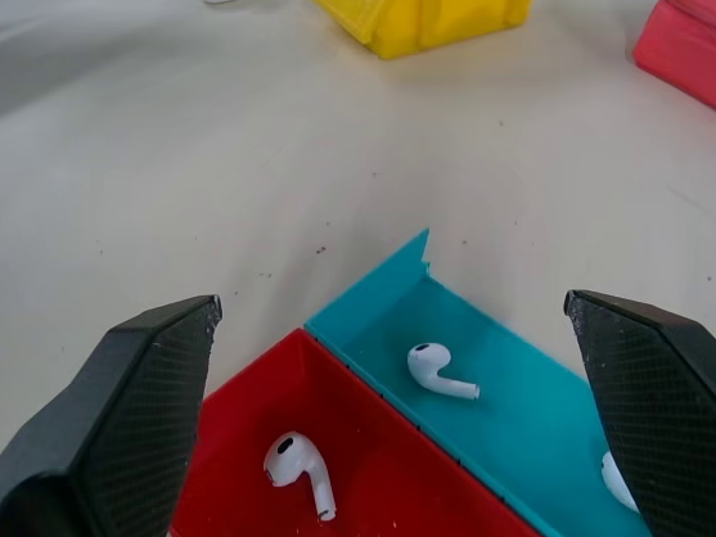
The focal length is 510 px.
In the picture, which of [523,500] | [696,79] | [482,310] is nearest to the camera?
[523,500]

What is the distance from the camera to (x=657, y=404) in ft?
0.23

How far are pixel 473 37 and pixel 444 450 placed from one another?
14.33 inches

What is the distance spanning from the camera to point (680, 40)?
1.162 ft

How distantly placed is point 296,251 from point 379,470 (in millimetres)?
120

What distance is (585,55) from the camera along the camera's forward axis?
402mm

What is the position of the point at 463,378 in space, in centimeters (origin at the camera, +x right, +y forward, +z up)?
(4.2, 19.9, -4.4)

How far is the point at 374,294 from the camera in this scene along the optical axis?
20.5 cm

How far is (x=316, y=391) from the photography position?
7.58 inches

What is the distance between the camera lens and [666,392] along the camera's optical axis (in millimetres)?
69

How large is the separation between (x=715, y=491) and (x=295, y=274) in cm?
20.4

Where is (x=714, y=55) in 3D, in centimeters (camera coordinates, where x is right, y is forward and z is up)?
(24.1, 33.7, 14.4)

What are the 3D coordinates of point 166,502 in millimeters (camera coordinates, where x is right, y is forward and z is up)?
(-28, 73, -34)

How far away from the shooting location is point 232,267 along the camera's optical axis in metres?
0.25

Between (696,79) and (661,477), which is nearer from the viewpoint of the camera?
(661,477)

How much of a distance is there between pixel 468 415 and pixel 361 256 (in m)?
0.10

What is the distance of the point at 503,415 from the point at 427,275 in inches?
2.75

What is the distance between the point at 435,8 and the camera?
14.43 inches

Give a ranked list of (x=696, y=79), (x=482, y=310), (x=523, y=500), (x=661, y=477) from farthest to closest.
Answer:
(x=696, y=79)
(x=482, y=310)
(x=523, y=500)
(x=661, y=477)

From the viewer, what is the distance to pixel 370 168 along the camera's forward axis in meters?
0.30

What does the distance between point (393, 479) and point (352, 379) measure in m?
0.04

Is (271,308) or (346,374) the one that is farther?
(271,308)

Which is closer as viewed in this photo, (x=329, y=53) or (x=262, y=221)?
(x=262, y=221)
